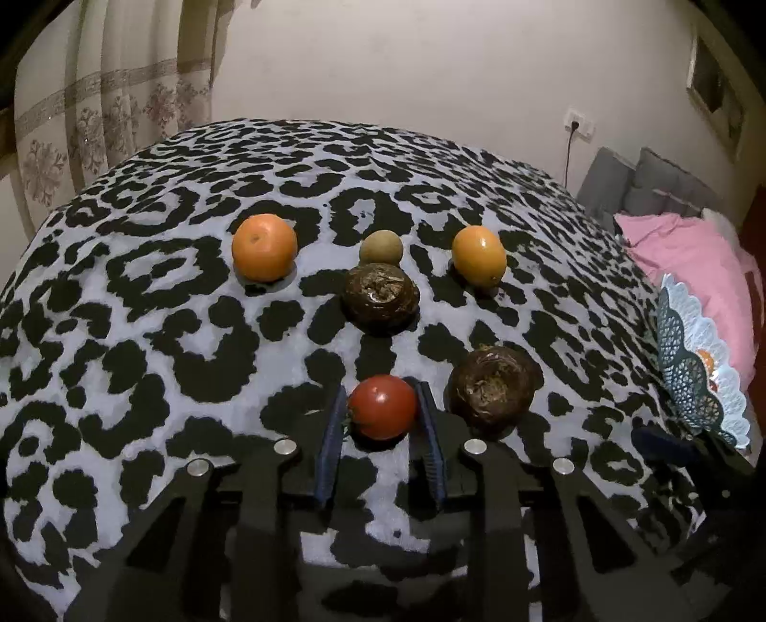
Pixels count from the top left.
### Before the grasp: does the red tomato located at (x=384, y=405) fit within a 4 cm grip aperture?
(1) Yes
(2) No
1

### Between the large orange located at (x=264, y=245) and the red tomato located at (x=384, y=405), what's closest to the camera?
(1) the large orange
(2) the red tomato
2

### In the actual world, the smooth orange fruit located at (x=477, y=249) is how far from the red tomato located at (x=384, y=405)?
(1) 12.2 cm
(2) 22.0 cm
1

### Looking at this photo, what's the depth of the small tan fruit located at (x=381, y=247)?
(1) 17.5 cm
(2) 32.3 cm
1

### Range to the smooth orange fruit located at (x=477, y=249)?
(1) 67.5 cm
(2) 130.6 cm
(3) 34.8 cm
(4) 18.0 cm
4

